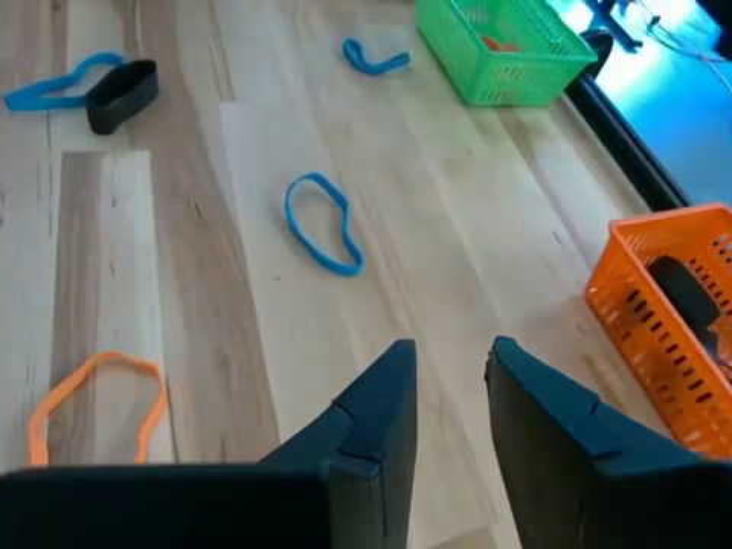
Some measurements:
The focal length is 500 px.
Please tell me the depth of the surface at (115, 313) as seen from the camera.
24.4 centimeters

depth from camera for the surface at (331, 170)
33.1 centimeters

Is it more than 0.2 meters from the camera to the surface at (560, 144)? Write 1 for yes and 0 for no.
1

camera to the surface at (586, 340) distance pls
29.2 centimeters

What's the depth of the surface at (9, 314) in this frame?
23.4 centimeters

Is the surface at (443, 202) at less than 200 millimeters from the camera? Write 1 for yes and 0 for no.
0

